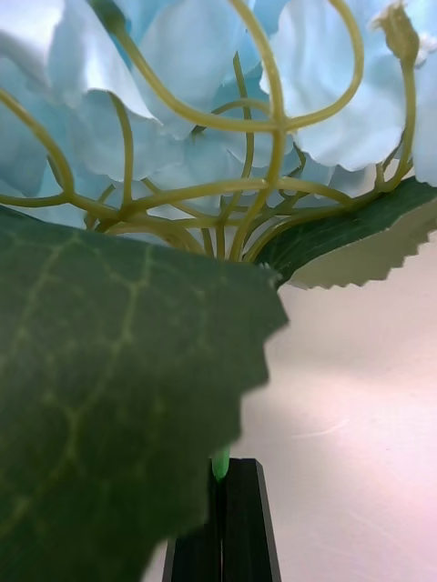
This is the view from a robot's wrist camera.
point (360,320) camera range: 118 millimetres.
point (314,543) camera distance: 108 millimetres.
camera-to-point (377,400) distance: 115 millimetres.
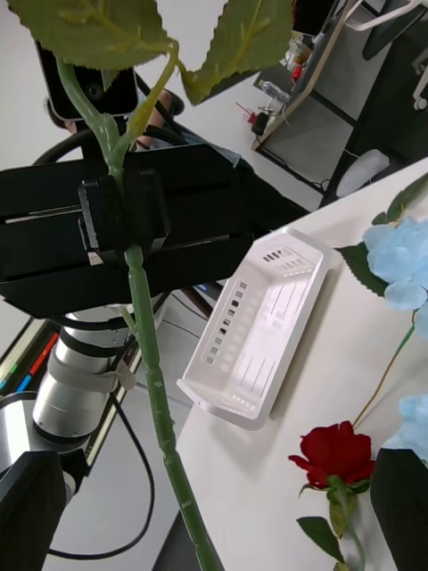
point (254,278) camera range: 879 millimetres.
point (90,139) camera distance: 170 millimetres.
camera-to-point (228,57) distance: 103 millimetres.
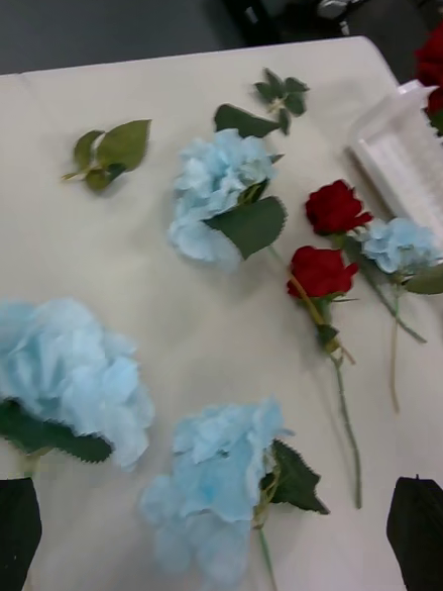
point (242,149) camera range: 417 millimetres.
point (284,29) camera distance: 1966 millimetres.
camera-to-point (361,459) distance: 485 millimetres.
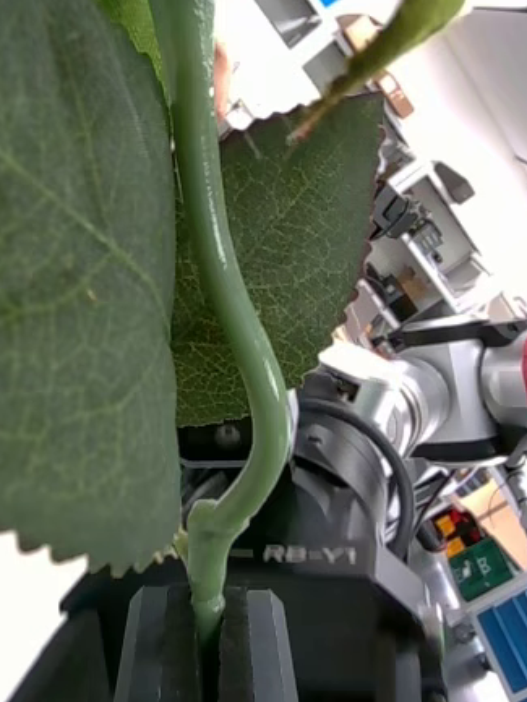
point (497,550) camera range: 5114 millimetres.
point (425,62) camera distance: 5409 millimetres.
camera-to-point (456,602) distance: 4984 millimetres.
